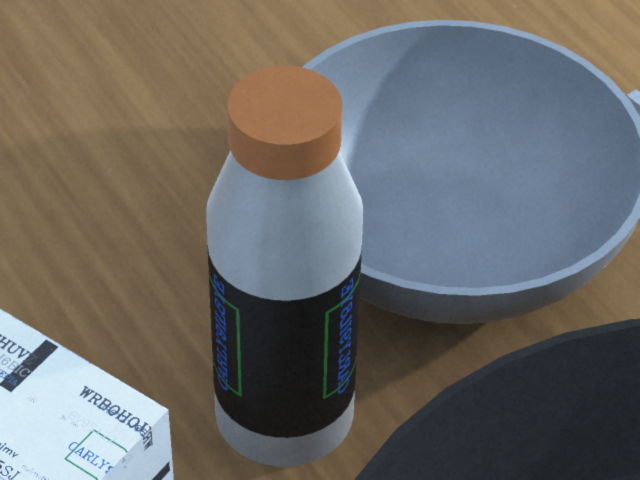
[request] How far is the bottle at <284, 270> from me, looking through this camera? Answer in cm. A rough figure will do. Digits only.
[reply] 48
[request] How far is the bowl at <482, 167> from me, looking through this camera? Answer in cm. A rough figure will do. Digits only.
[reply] 63
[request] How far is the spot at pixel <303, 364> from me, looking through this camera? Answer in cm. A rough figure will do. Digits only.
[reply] 51
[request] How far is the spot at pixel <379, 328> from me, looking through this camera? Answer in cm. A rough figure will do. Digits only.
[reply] 59
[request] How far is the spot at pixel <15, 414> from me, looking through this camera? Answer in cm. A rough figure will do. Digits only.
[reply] 47
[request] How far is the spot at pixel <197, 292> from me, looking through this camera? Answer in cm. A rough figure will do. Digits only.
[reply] 60
